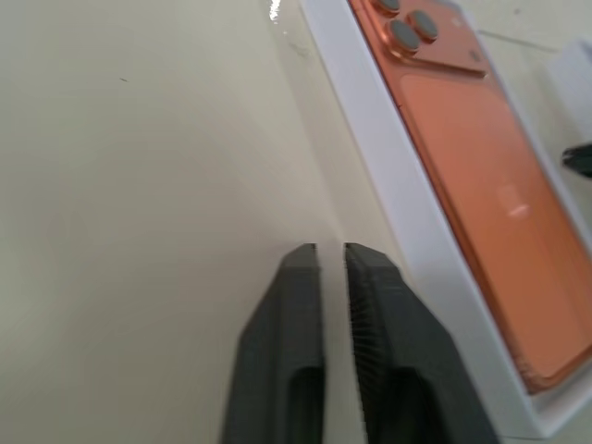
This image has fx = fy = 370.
distance from camera to point x=495, y=374: 4 inches
point x=327, y=43 z-depth: 5 inches
measured depth of point x=18, y=305: 3 inches
